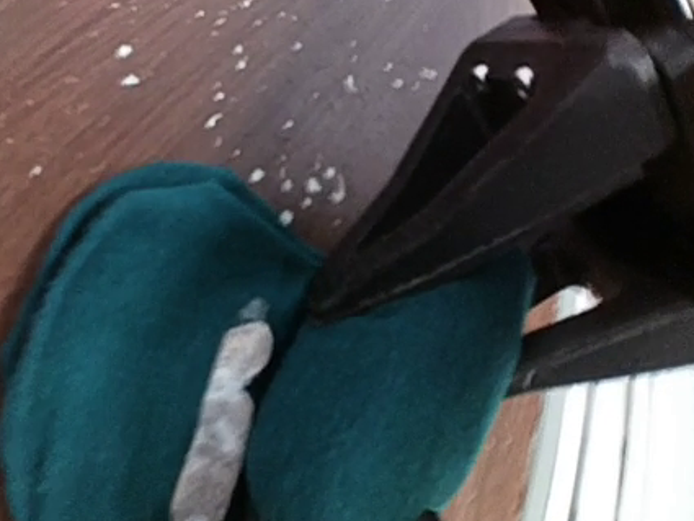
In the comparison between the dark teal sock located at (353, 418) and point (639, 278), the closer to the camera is the dark teal sock located at (353, 418).
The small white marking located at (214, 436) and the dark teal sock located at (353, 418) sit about 29 millimeters from each other.
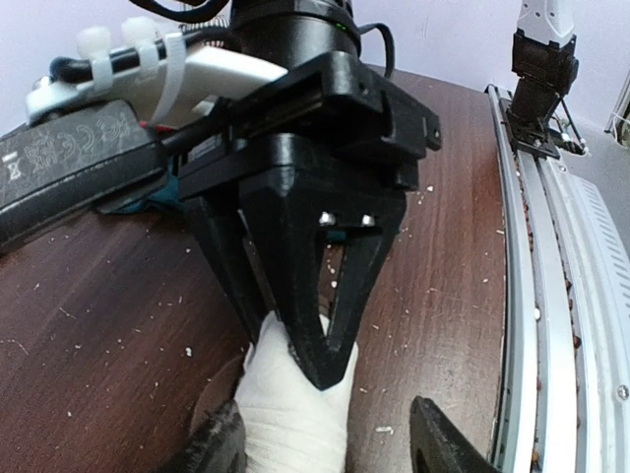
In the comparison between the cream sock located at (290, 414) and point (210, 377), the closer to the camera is the cream sock located at (290, 414).
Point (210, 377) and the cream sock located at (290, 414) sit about 62 millimeters from each other.
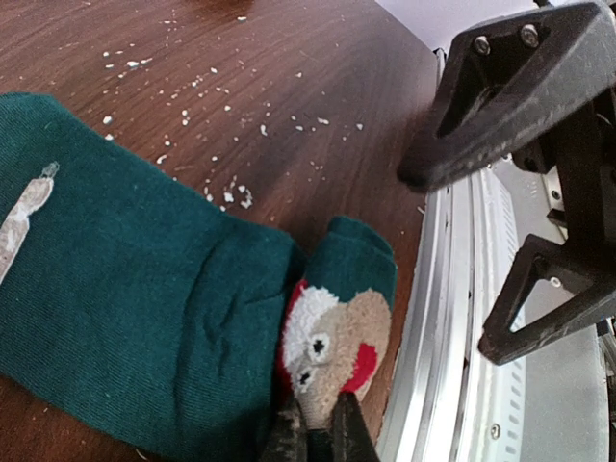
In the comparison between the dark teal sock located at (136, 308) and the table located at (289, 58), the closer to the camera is the dark teal sock.
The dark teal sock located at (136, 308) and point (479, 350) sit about 128 millimeters from each other.
